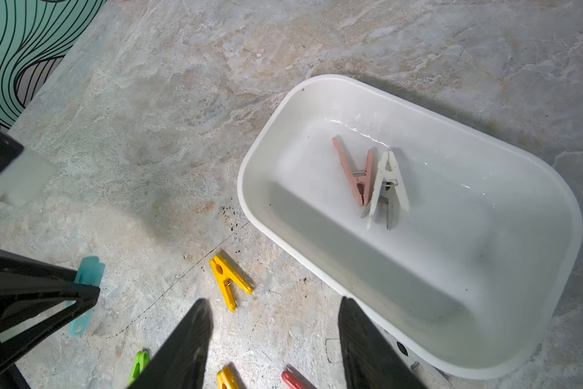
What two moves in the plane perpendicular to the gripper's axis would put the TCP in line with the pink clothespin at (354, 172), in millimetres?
Move 95 mm to the right and 35 mm down.
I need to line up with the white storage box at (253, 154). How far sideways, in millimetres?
I'd say 17 mm to the left.
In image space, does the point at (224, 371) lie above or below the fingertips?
In the photo, the point at (224, 371) is below the fingertips.
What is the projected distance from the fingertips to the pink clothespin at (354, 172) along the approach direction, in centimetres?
Estimated 18.5 cm.
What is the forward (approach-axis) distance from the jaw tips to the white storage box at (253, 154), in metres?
Around 0.163 m forward.
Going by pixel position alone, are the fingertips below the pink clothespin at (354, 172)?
Yes.
